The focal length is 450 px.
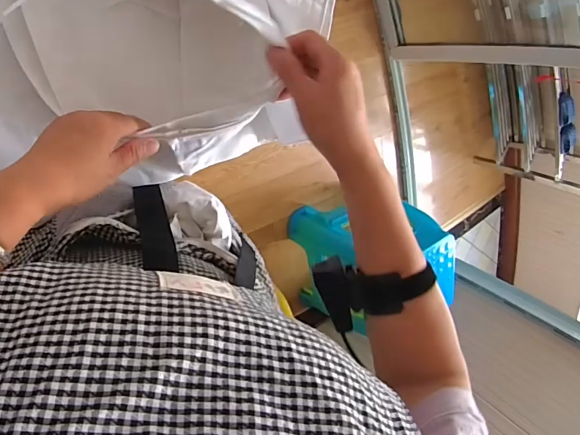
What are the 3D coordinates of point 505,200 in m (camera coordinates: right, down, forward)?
(1.236, -0.048, 2.327)

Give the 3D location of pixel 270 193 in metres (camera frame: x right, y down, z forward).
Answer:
(-0.068, -0.082, 1.547)

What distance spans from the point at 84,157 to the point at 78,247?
0.13 m

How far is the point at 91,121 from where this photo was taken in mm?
346

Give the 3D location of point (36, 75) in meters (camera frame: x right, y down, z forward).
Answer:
(-0.250, -0.142, 0.380)

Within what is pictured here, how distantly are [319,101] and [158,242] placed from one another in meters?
0.19

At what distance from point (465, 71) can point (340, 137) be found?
1.98 m

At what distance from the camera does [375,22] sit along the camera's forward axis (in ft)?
5.16

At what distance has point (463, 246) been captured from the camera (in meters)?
2.21

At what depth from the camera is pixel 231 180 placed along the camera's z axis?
1.46 meters

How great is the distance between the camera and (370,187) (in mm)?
367

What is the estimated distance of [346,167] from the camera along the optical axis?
37.1cm

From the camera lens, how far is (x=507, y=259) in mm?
2446

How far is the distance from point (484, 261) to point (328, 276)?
7.108 ft

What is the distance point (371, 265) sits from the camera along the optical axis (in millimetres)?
391

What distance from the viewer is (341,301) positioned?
42.3 centimetres
